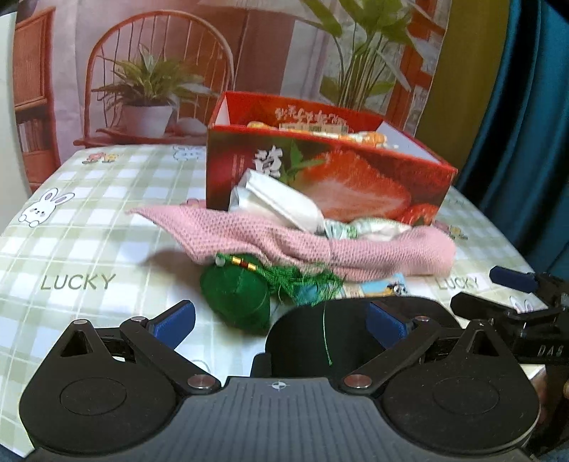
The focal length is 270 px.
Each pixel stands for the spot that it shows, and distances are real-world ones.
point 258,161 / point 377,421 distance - 23.2cm
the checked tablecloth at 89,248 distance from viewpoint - 23.8cm
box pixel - 330,185
